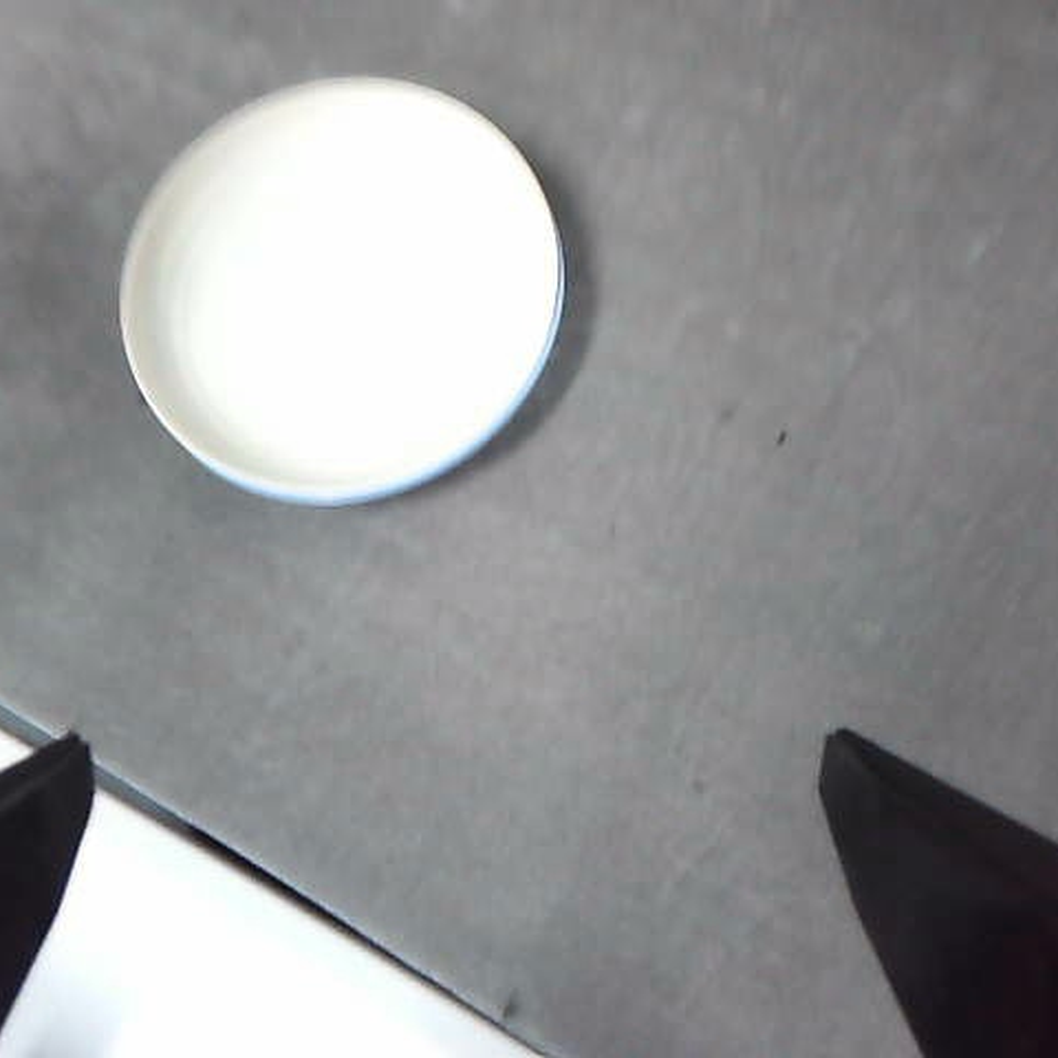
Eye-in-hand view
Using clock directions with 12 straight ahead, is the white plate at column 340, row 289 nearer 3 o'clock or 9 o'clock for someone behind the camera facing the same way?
9 o'clock
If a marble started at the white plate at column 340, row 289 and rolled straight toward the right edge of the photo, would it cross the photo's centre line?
yes
